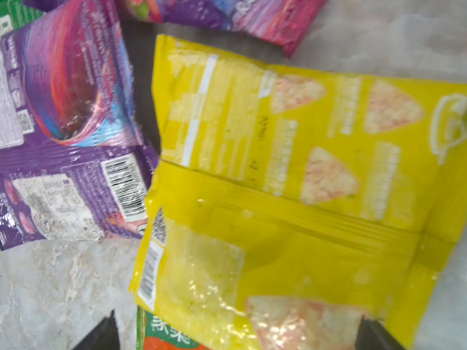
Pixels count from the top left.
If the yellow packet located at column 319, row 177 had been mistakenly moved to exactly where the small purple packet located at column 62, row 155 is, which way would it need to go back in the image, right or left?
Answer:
Right.
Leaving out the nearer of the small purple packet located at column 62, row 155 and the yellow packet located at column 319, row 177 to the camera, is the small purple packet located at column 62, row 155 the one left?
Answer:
Yes.
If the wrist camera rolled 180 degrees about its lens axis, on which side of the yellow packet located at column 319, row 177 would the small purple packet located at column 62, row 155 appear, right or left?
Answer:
Right.
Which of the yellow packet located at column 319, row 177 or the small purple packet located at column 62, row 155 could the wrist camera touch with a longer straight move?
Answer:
The small purple packet.
